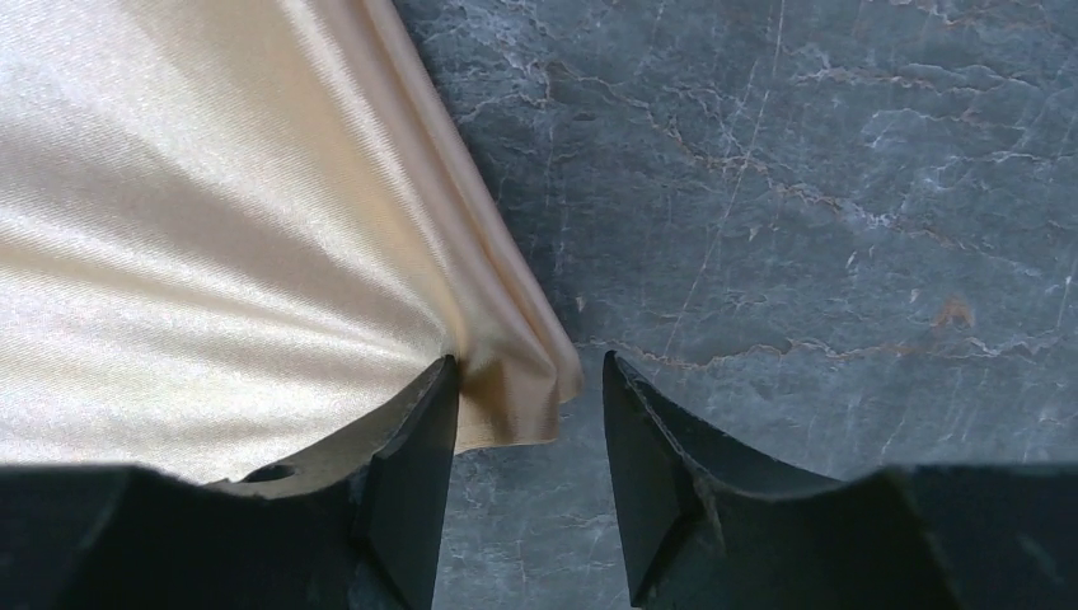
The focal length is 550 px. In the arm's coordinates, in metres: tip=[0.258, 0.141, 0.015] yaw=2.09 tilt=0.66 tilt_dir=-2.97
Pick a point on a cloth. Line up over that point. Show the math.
Cloth: at (259, 253)
Going straight down, the gripper lands at: (527, 364)
Offset right in the image ≈ -0.065 m
Offset up in the image ≈ 0.034 m
Image right, in the arm's axes = (cos(yaw), sin(yaw)) = (cos(2.09), sin(2.09)) = (-0.496, 0.868)
Image up, in the arm's axes = (-sin(yaw), cos(yaw)) = (-0.868, -0.496)
Move = offset right × image right + offset up × image up = -0.065 × (-0.496, 0.868) + 0.034 × (-0.868, -0.496) = (0.003, -0.073) m
Target = tip + move = (0.258, 0.141) + (0.003, -0.073) = (0.261, 0.068) m
Distance to move = √(0.003² + (-0.073)²) = 0.073 m
Lined up already (within 0.02 m)? 0.073 ≥ 0.02, so no
